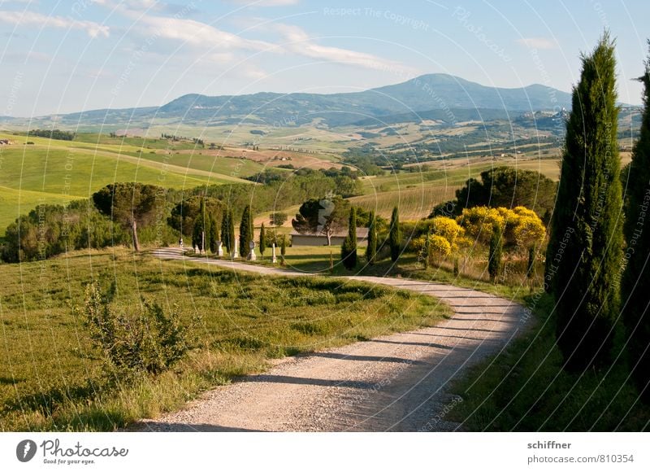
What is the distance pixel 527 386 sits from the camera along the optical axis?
9.70 m

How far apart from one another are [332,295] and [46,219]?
28.4m

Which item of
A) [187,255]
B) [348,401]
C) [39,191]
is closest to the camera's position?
[348,401]

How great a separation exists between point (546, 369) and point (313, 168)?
40067mm

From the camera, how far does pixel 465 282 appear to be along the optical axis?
26.4m

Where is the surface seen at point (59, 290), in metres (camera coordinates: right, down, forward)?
(-14.34, 2.92, 31.33)

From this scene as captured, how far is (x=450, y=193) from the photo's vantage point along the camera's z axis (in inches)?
1981

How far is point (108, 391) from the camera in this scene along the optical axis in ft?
31.8

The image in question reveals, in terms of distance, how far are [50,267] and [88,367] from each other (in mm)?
25252

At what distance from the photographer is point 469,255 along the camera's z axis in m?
30.4

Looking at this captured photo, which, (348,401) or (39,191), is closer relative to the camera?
(348,401)

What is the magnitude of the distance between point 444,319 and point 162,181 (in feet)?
112

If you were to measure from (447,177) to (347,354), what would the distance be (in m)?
45.3

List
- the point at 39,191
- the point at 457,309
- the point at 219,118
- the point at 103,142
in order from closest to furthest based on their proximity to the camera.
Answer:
the point at 457,309
the point at 219,118
the point at 39,191
the point at 103,142

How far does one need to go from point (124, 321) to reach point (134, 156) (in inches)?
1829

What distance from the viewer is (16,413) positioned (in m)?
10.0

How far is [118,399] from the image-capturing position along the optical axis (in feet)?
27.8

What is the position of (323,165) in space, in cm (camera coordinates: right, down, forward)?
(-10, -563, 4644)

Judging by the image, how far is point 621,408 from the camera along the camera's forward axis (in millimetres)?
7566

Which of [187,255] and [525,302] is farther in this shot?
[187,255]

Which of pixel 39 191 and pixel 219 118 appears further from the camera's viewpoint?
pixel 39 191

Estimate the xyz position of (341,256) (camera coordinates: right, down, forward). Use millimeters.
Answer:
(961, 1195, 33438)

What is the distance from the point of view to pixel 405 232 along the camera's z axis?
1411 inches
